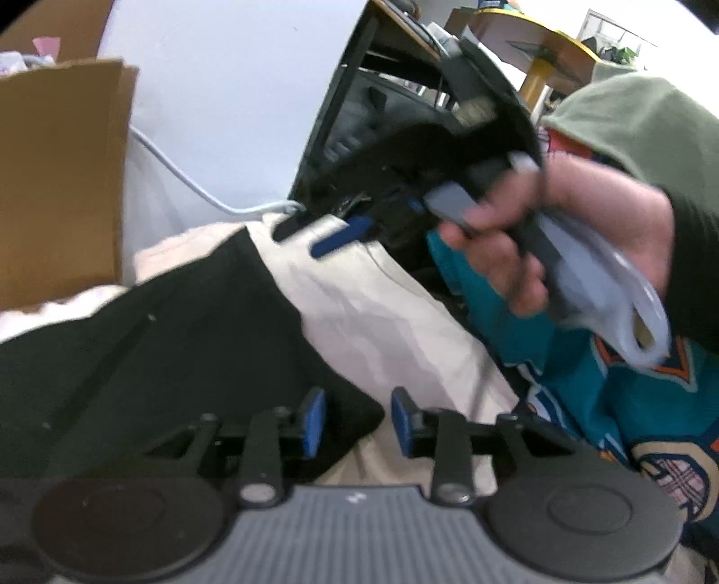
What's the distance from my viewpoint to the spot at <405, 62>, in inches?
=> 21.5 inches, roughly.
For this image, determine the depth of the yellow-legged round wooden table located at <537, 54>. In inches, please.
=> Approximately 30.2 inches.
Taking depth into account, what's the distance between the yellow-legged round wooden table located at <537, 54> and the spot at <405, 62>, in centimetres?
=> It comes to 67.4 centimetres.
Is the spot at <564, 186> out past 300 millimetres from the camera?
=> no
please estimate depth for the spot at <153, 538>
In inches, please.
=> Close to 1.5 inches.
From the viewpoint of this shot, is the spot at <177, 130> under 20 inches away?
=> yes
